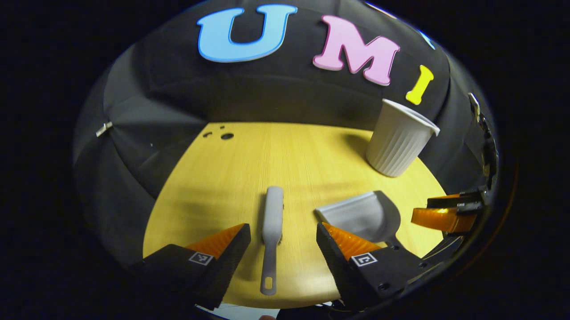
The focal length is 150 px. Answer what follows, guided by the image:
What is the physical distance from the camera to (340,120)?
1.997 feet

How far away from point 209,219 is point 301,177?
261mm

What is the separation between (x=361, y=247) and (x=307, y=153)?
1.308 feet

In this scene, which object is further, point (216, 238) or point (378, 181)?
point (378, 181)

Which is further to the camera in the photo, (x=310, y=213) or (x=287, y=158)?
(x=287, y=158)

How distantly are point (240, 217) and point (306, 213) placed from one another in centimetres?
14.3

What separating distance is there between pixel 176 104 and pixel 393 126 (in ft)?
2.63

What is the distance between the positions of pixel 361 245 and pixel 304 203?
0.764 ft

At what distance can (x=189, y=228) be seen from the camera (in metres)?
0.23

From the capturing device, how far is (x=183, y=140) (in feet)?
1.73

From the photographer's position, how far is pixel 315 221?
28.1cm

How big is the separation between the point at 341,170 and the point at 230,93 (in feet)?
1.66

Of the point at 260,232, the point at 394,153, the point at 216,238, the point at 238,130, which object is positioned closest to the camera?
the point at 216,238

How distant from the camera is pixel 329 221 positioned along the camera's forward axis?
10.57 inches

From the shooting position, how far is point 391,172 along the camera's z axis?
387 millimetres

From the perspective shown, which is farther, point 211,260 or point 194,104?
point 194,104

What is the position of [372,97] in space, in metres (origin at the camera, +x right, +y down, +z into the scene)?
(0.398, -0.343, 0.495)

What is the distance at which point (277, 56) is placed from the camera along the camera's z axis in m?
0.36

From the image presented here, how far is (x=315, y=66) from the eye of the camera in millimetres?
403

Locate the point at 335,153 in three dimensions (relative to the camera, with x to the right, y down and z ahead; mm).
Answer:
(176, -38, 475)

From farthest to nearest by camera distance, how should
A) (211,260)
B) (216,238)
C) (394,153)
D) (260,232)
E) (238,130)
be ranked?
(238,130), (394,153), (260,232), (216,238), (211,260)

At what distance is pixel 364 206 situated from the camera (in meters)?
0.29

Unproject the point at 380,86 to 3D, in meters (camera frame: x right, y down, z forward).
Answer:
(0.432, -0.394, 0.439)
